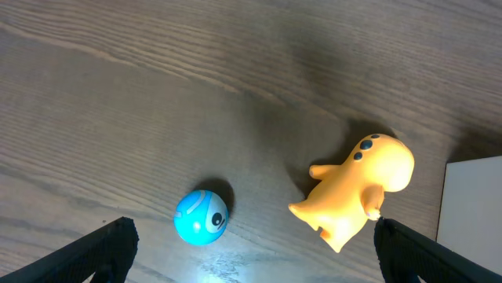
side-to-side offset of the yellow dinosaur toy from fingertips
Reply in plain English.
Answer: The lateral shift required before the jaws line up with the yellow dinosaur toy is 9.3 cm right.
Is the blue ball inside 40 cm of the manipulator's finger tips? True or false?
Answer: true
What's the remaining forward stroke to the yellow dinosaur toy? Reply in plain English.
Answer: For the fingertips to be even with the yellow dinosaur toy, the arm must advance 13.4 cm.
